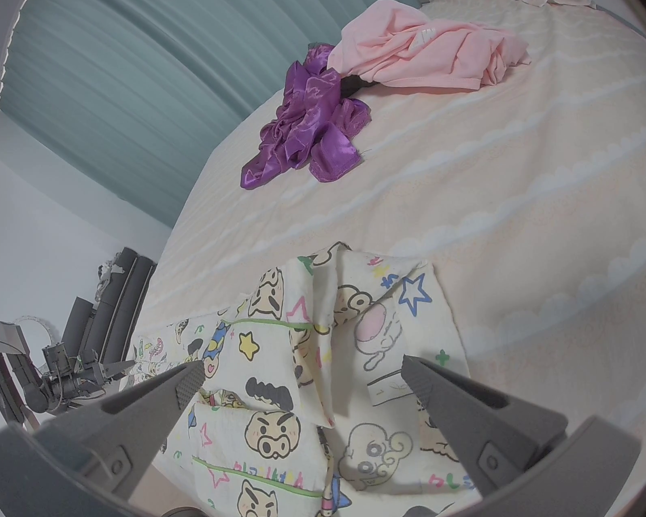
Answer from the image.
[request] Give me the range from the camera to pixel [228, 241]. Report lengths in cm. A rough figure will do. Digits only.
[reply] 33
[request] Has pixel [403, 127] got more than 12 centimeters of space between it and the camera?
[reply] Yes
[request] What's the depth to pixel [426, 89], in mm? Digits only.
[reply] 219
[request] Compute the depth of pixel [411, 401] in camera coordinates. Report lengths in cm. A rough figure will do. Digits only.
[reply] 10
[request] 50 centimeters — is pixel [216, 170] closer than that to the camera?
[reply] No
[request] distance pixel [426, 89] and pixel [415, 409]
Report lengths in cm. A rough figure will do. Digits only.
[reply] 34
